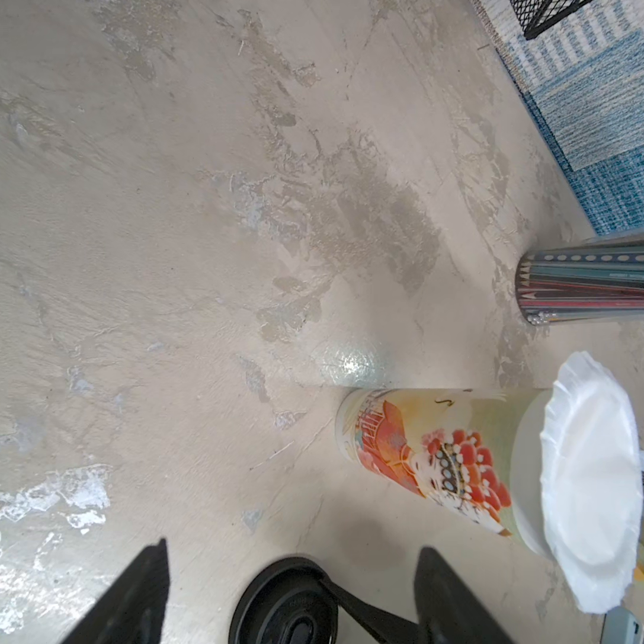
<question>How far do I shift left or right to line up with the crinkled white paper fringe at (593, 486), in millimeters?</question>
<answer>The side-to-side move that centers the gripper on the crinkled white paper fringe at (593, 486) is 144 mm right.</answer>
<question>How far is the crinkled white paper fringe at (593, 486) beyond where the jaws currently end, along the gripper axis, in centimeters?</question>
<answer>Ignoring sideways offset, the crinkled white paper fringe at (593, 486) is ahead of the fingertips along the gripper's axis by 7.8 cm.</answer>
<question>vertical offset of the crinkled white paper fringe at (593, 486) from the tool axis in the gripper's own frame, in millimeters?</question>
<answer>In gripper coordinates, the vertical correction needed to align with the crinkled white paper fringe at (593, 486) is 54 mm down.</answer>
